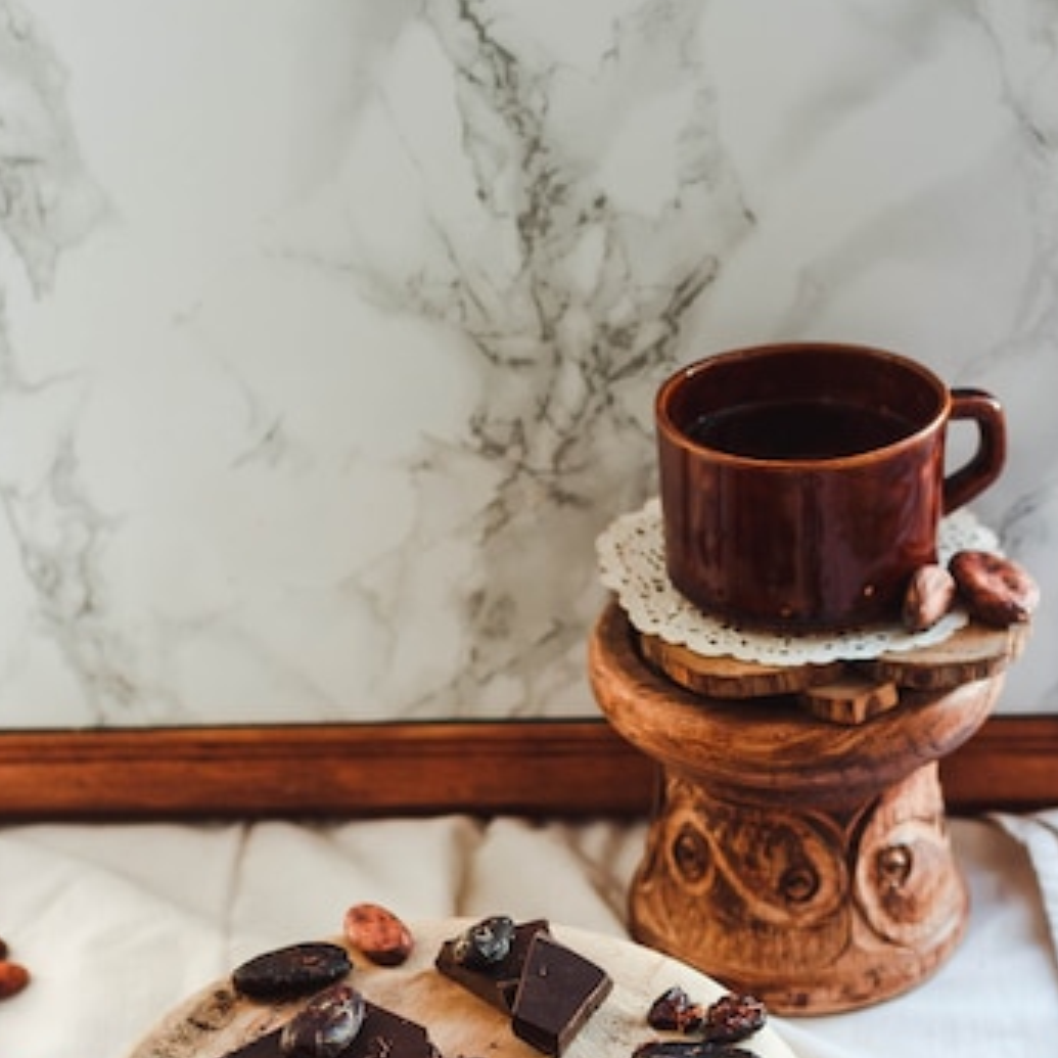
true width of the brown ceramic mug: 98 millimeters.
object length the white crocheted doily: 104 millimeters.
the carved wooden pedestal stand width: 132 millimeters.
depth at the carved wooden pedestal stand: 1142 millimeters.
